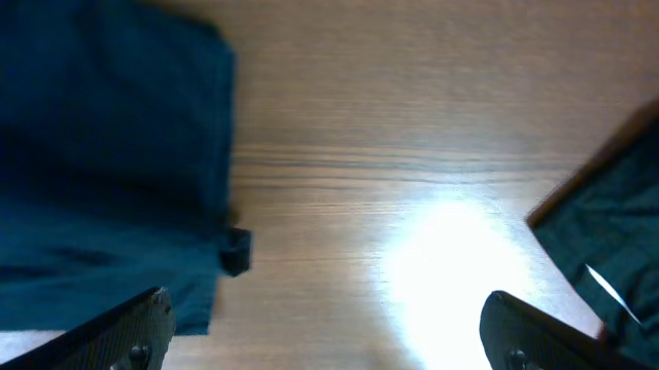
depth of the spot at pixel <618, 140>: 29.3 centimeters
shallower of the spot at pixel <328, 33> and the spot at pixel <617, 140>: the spot at pixel <328, 33>
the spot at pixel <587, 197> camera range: 29.6 centimeters
